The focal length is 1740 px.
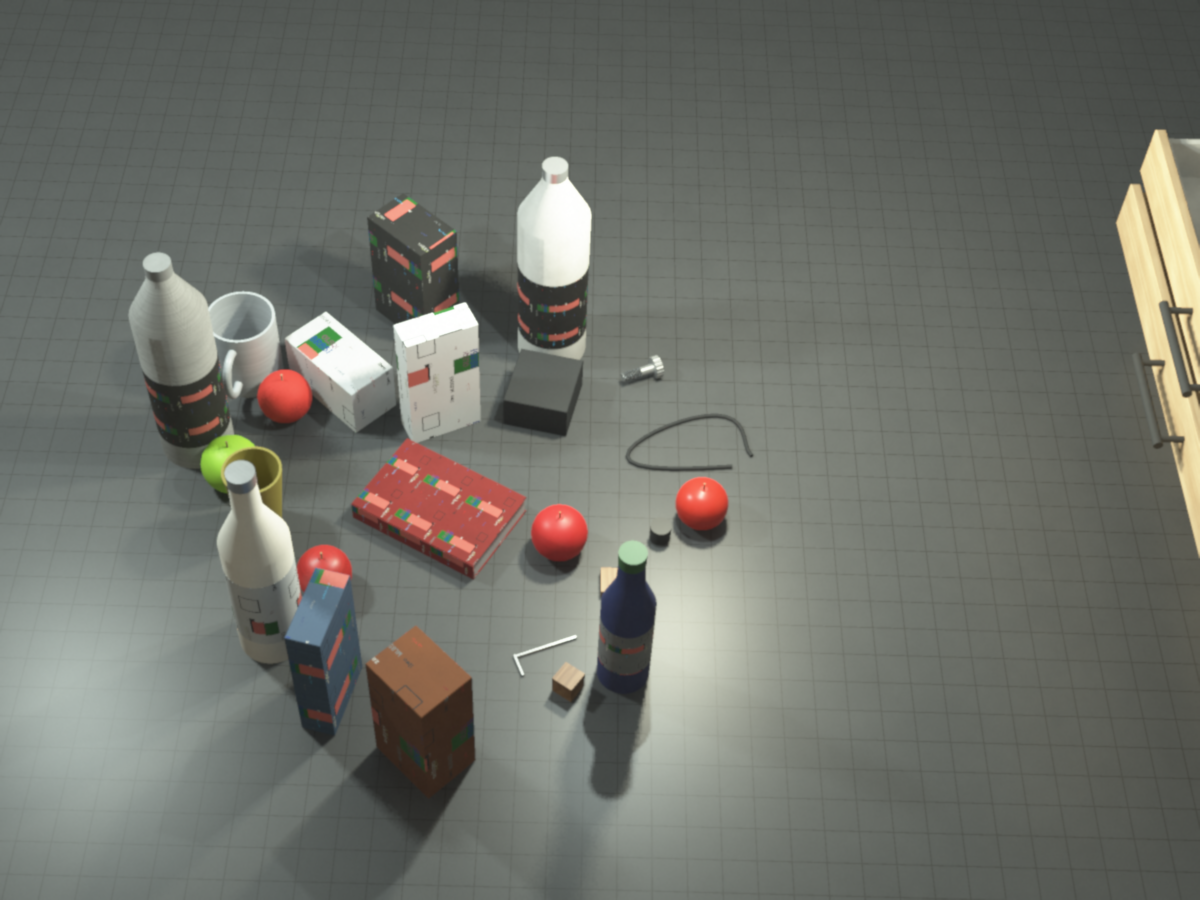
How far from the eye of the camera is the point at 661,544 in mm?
2066

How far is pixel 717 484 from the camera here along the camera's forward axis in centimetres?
206.2

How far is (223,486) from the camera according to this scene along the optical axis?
2.058m

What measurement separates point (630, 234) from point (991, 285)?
1.630ft

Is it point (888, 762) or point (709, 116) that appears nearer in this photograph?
point (888, 762)

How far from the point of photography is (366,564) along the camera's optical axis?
6.680ft

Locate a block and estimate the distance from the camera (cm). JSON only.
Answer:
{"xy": [568, 681], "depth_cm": 191.6}

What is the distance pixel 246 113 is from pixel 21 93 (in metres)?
0.332

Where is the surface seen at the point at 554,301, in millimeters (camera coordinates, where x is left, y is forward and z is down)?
(56, 2134, -183)

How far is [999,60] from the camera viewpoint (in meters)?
2.659

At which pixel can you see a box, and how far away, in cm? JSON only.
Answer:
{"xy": [543, 392], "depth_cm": 214.8}

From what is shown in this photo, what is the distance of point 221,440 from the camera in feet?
6.770

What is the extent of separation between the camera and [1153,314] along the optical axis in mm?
2016

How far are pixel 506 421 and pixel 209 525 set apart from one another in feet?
1.261

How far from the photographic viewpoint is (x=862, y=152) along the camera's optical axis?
2.517 meters

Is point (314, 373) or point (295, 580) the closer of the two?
point (295, 580)

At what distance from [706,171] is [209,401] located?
0.827 meters

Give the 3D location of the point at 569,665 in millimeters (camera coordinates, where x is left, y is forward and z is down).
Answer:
(34, 1929, 240)

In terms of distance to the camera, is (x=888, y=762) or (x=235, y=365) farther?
(x=235, y=365)
